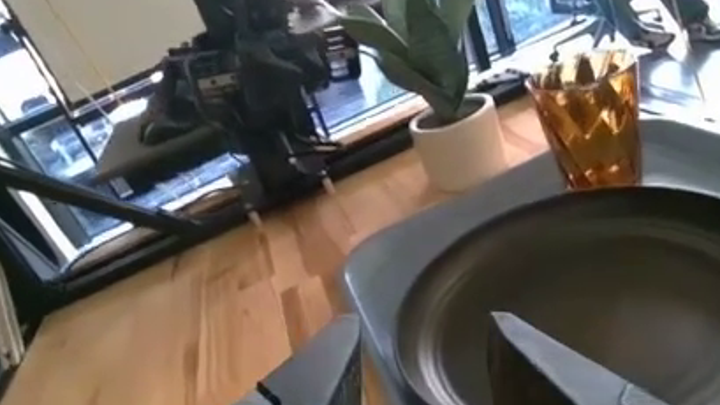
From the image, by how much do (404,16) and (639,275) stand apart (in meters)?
0.337

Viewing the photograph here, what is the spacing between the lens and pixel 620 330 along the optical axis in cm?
35.7

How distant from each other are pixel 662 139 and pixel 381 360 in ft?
1.137

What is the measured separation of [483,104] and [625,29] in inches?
110.05

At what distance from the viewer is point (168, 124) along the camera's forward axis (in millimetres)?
1068

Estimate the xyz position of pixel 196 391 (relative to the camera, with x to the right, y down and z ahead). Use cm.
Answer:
(-14.0, 16.3, 48.4)

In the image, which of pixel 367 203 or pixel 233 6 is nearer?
pixel 233 6

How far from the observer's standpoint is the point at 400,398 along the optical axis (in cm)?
36.9

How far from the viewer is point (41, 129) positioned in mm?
3021

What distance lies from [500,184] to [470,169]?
0.054 meters

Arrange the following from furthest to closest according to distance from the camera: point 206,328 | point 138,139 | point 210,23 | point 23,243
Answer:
point 138,139, point 23,243, point 210,23, point 206,328

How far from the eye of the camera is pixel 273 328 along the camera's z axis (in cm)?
52.6

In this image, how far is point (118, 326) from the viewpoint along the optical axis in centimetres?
65.0

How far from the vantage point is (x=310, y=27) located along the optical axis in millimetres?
608

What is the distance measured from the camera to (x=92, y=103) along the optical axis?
9.314ft

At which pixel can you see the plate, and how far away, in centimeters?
(615,317), 36.8 centimeters

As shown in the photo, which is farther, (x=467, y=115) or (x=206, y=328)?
(x=467, y=115)

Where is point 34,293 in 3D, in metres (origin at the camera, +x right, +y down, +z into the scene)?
(-0.431, 0.121, 0.758)
